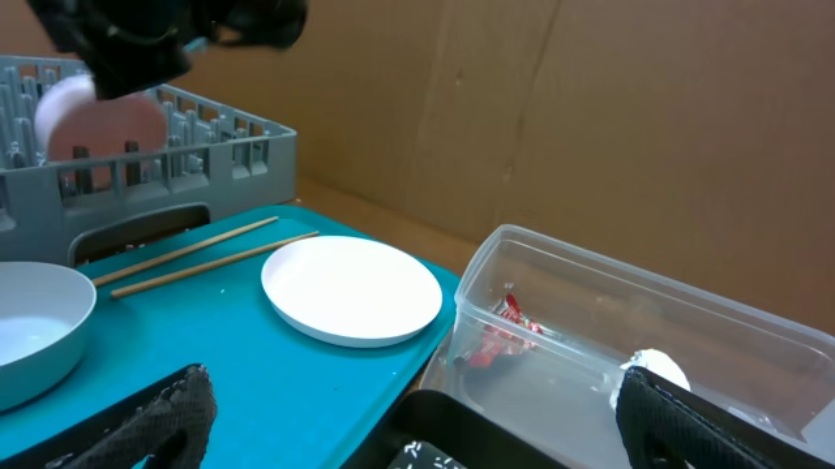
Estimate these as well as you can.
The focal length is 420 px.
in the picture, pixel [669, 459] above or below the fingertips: below
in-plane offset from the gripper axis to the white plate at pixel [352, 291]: left 0.066 m / down 0.172 m
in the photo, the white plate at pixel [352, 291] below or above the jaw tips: above
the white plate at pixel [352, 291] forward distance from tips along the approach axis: 0.311 m
